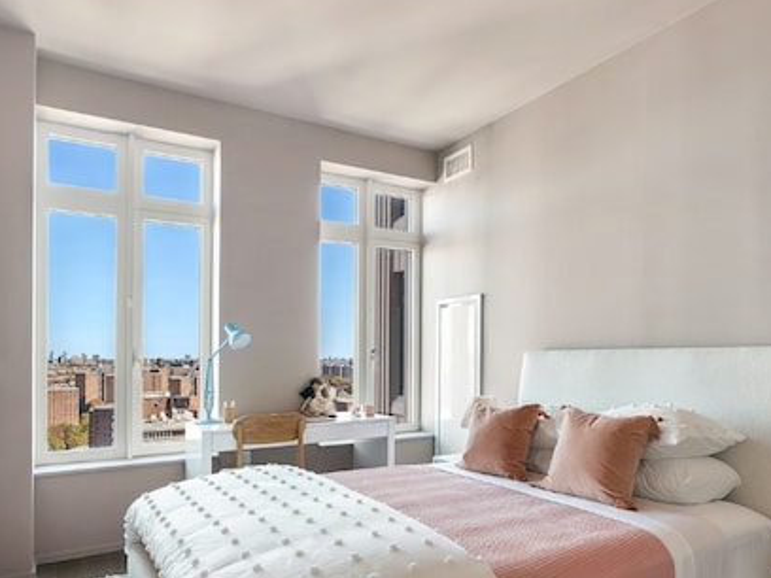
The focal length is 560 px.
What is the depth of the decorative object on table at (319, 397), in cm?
415.6
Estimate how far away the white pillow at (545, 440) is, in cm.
287.5
